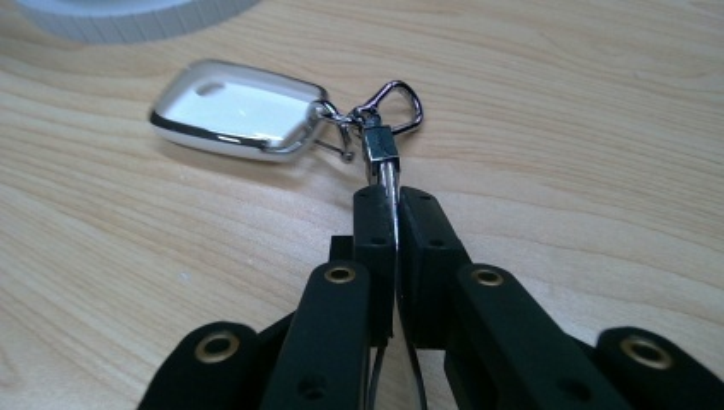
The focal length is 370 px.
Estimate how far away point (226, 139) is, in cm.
14.1
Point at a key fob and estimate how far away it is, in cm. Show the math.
Position in the image: (233, 108)
Endpoints: (163, 95), (324, 128)
Span in pixels = sqrt((324 - 163)**2 + (128 - 95)**2) = 164 px
Real span ~ 6.8 cm
Depth = focal length * real span / span in pixels = 370 * 6.8 / 164 = 15.3 cm
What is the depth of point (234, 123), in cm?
14.6
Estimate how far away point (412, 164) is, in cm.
14.9
